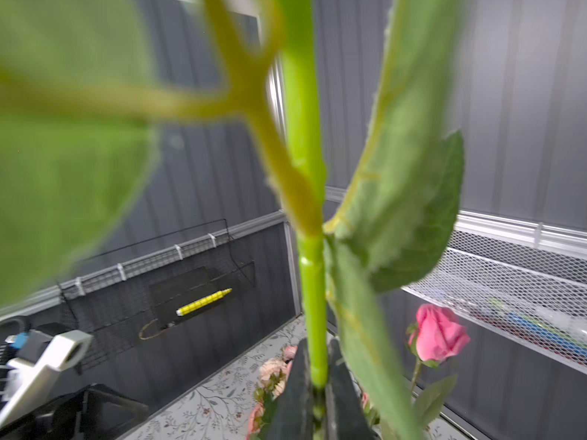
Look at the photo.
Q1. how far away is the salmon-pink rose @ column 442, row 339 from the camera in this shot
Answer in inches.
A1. 10.0 inches.

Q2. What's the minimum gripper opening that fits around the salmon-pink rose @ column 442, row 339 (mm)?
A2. 53 millimetres.

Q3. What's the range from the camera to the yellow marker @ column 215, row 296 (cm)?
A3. 60.6 centimetres.

